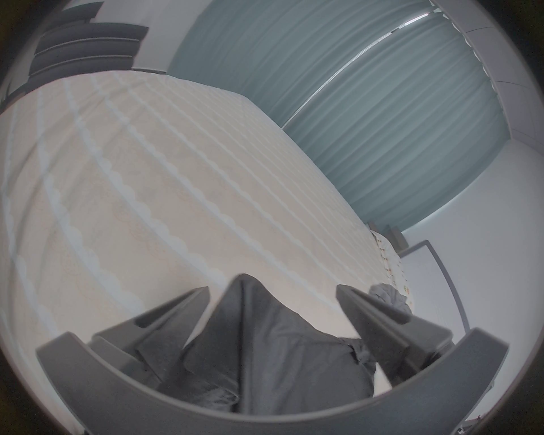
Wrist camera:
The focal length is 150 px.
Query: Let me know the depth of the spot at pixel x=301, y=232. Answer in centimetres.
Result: 33.4 cm
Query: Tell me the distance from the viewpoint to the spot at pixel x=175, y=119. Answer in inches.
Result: 9.6 in
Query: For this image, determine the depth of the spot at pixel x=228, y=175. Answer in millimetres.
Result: 267 mm
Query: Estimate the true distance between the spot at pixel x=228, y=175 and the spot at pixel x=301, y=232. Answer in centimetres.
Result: 20.1 cm
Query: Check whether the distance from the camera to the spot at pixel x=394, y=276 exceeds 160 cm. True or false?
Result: False
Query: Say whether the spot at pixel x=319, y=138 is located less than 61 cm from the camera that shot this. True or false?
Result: False
